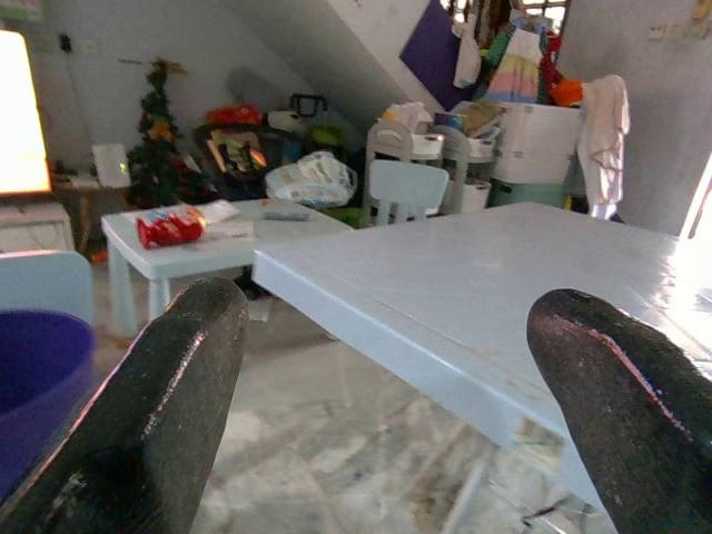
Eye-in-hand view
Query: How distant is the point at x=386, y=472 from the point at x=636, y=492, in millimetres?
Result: 1210 mm
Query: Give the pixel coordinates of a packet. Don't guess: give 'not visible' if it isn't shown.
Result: x=170, y=226
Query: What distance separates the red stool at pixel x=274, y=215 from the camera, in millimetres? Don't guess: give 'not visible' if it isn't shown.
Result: not visible
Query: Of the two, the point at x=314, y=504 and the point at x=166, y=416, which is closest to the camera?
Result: the point at x=166, y=416
